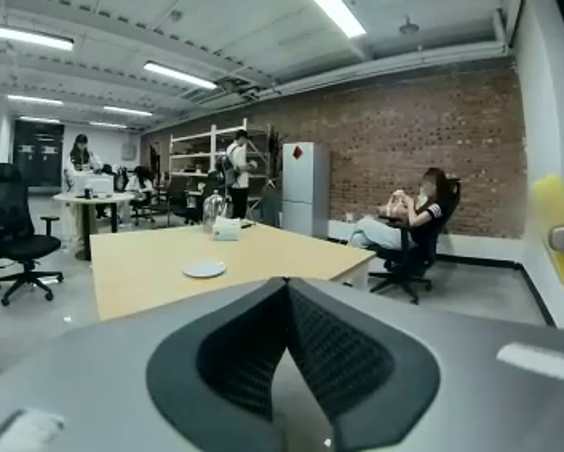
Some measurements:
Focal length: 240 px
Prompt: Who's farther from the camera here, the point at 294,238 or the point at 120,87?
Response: The point at 120,87 sits farther back.

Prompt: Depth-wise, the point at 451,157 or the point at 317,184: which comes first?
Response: Going with the point at 451,157.

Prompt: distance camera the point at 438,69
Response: About 7.5 ft.

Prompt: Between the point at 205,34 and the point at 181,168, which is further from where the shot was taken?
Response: That would be the point at 181,168.

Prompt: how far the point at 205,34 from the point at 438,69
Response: Around 10.0 ft, point to point.

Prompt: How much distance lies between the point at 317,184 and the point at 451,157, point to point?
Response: Around 5.8 ft.

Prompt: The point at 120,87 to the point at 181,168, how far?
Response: Estimated: 7.2 ft.

